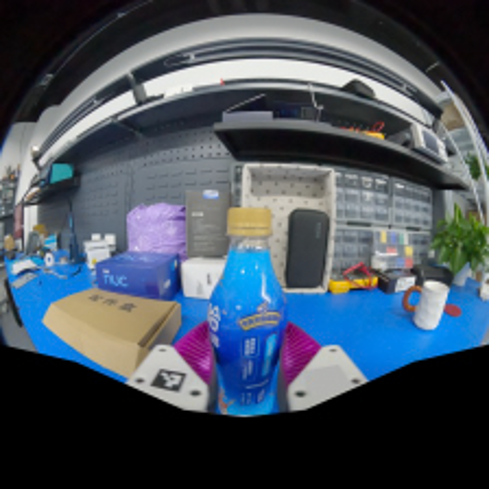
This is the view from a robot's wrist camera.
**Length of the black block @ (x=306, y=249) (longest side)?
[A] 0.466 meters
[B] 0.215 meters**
[B]

